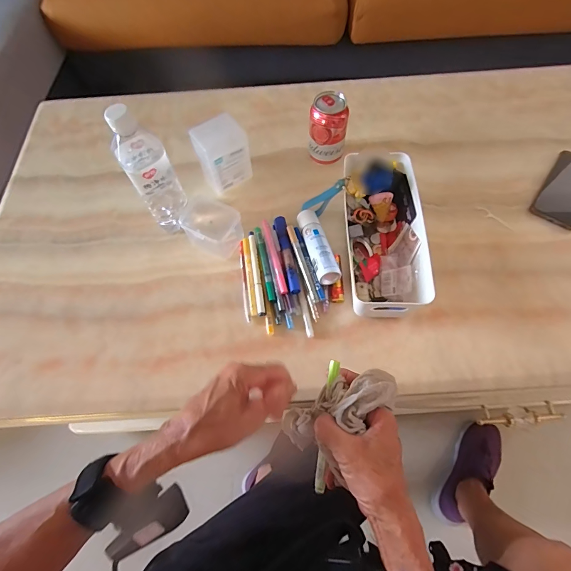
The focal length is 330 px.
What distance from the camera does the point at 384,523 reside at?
0.926ft

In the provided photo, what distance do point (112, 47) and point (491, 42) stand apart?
4.417 ft

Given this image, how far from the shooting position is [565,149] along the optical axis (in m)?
0.618

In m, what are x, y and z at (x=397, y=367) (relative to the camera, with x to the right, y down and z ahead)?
(0.155, 0.113, 0.459)

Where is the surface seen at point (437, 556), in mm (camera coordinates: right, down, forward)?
(182, 325, 400)

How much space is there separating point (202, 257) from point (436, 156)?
482 mm

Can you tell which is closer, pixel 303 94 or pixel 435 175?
pixel 435 175

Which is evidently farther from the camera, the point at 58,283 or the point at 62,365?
the point at 58,283

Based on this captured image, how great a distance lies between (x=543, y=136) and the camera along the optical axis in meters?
0.641

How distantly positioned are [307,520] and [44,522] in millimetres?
250

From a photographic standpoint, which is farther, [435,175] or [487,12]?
[487,12]

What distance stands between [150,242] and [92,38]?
1.108m

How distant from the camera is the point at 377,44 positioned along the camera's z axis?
3.621 feet

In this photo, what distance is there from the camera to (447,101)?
69.4 centimetres

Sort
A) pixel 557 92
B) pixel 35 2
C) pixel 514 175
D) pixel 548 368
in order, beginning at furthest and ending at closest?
pixel 35 2 > pixel 557 92 > pixel 514 175 > pixel 548 368

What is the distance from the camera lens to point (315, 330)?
487 millimetres

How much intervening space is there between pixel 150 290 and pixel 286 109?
1.525 ft

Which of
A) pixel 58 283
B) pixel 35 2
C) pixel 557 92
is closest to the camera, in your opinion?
pixel 58 283

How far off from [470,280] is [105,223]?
606 mm

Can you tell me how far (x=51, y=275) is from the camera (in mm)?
538

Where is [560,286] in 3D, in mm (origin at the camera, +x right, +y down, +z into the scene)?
(418, 1, 507)

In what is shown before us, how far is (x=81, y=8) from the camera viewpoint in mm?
1107

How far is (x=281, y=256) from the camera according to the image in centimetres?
51.6
